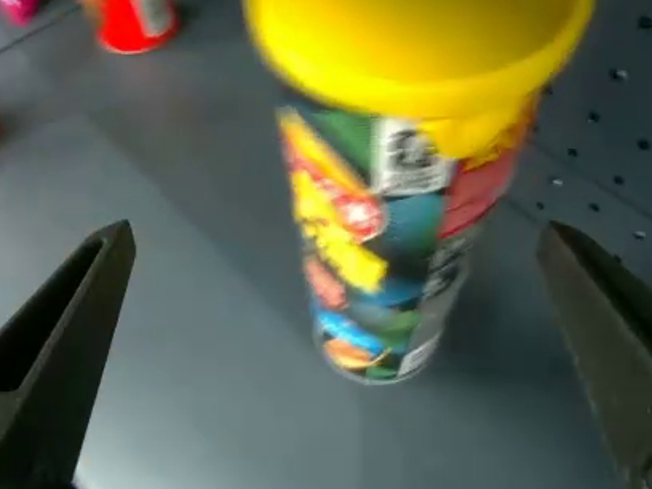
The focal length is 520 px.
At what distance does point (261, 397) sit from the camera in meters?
0.283

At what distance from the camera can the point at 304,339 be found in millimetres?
300

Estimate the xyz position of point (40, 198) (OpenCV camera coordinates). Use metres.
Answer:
(-0.198, -0.032, 0.359)

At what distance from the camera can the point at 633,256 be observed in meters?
0.295

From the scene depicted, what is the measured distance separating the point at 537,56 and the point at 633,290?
2.00 inches

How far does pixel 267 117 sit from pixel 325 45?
28.6 cm

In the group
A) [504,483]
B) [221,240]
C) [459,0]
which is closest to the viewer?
[459,0]

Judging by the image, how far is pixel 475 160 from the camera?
134mm

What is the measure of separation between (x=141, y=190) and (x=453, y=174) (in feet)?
0.908

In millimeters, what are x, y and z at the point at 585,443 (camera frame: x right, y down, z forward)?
(129, 99, 269)

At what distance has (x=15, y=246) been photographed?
1.110 feet

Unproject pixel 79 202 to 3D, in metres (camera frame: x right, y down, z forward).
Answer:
(-0.170, -0.029, 0.357)

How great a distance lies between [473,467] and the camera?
0.263 meters

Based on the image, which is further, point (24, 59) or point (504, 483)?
point (24, 59)

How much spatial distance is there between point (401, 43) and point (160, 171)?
0.287 m

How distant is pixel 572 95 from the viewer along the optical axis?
267 millimetres

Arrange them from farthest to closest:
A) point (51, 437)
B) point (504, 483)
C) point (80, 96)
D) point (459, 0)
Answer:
point (80, 96) → point (504, 483) → point (459, 0) → point (51, 437)

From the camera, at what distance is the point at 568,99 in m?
0.271

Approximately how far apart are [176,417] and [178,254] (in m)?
0.104

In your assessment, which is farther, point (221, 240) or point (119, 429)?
point (221, 240)

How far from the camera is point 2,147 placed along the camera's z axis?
384 mm

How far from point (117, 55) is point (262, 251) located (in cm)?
23.3

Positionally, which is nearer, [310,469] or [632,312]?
[632,312]
